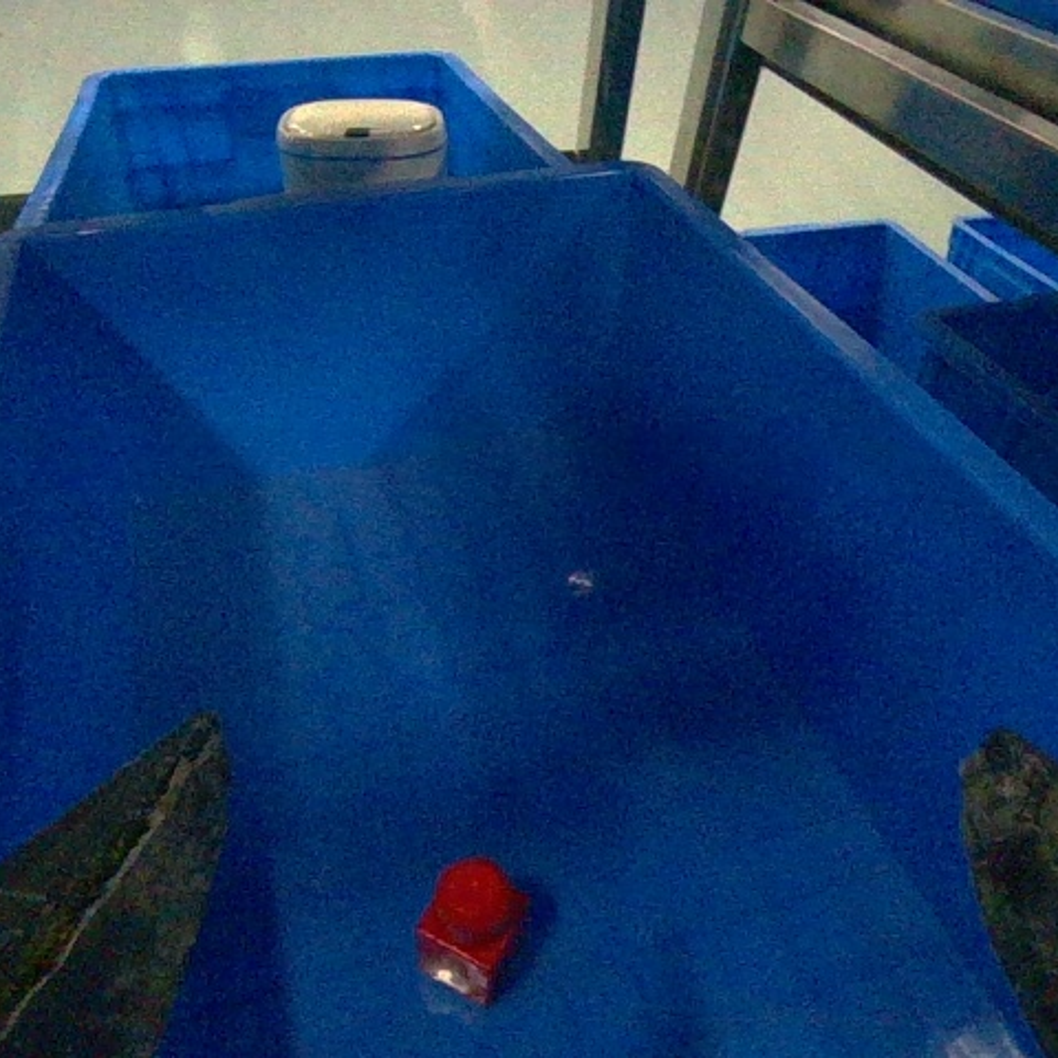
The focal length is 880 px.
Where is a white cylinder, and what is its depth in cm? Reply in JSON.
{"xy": [364, 144], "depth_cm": 67.7}
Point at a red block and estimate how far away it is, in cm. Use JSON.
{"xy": [470, 933], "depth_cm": 29.8}
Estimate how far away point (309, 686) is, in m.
0.440
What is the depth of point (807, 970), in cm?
33.4
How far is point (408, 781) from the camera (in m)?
0.400
